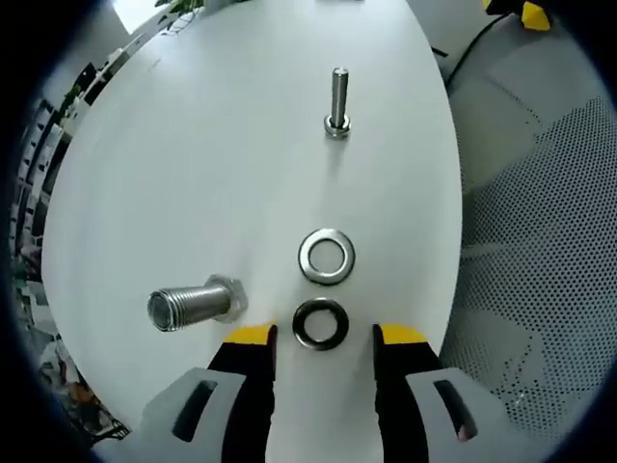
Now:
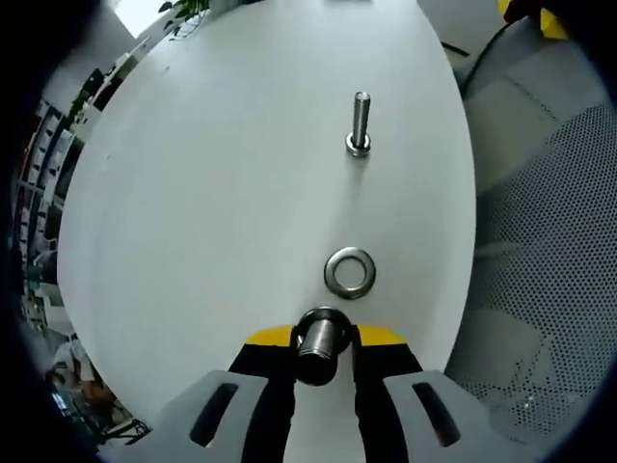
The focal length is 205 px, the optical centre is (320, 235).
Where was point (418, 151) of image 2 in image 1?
[401, 136]
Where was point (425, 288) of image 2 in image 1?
[410, 276]
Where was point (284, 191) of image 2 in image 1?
[260, 173]
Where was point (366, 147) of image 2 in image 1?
[346, 127]
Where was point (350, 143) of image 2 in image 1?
[329, 123]
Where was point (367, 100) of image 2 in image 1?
[345, 75]
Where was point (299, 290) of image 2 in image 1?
[272, 276]
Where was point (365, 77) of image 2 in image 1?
[350, 67]
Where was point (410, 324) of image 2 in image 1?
[394, 315]
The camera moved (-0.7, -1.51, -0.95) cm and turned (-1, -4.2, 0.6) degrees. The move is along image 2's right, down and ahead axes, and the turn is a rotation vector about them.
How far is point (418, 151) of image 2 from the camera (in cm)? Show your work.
Same point in image 1: (401, 136)
Lens distortion: too large to triangulate
Depth by eye ≈ 15.4 cm
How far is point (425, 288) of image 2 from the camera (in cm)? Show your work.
Same point in image 1: (410, 276)
Lens distortion: too large to triangulate
Depth by eye ≈ 13.7 cm
